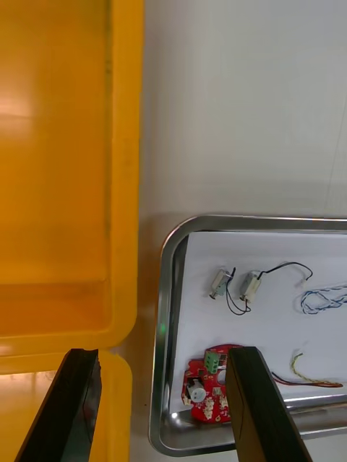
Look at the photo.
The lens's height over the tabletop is 0.240 m.
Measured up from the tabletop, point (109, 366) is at 0.069 m.
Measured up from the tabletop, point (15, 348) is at 0.068 m.
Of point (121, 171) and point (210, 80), point (121, 171) is higher.
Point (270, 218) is 0.031 m above the tabletop.
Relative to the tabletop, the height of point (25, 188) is 0.000 m.
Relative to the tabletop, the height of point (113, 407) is 0.069 m.
